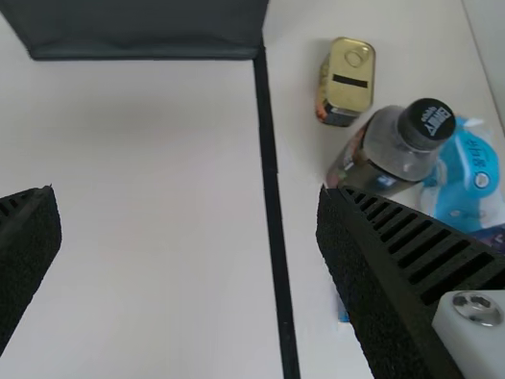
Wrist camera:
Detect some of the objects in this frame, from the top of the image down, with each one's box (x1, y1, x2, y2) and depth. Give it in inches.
gold tin can: [316, 38, 375, 127], 17.5 in
clear plastic bottle: [326, 98, 456, 196], 12.7 in
blue plastic package: [337, 296, 349, 323], 15.8 in

